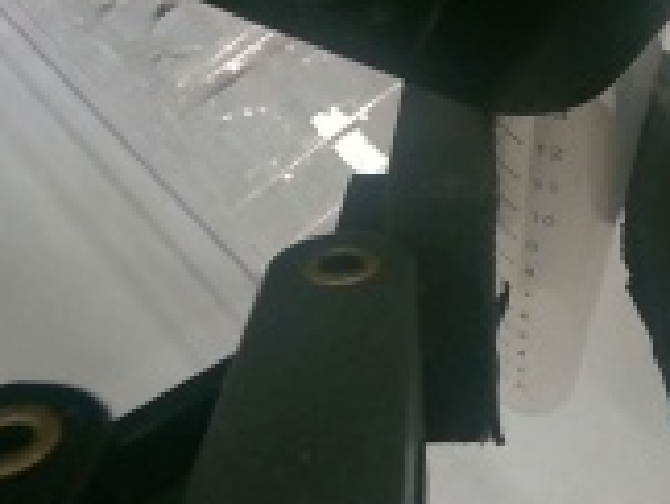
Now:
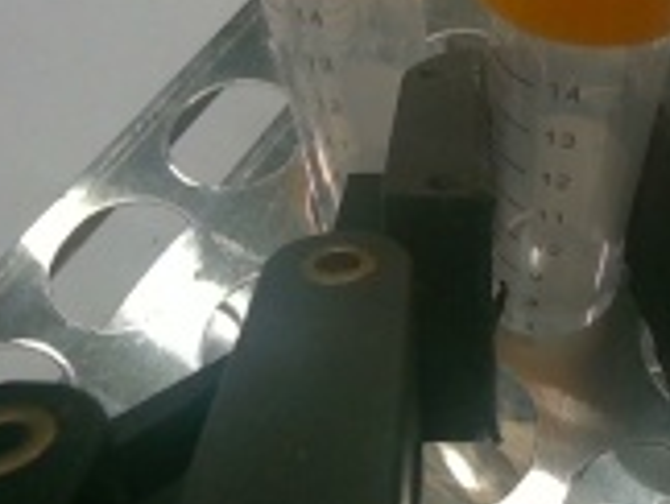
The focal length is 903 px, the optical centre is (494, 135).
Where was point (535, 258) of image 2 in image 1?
moved
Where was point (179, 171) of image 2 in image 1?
out of view
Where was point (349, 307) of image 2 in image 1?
on the gripper
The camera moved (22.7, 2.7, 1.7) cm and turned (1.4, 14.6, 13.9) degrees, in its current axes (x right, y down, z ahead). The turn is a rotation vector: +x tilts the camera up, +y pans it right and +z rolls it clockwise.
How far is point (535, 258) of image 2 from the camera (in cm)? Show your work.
Match in image 1: it moved, so can't triangulate
Depth ~ 9.3 cm
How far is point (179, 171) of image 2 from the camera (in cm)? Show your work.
Match in image 1: out of view, so can't triangulate
Depth ~ 12.2 cm
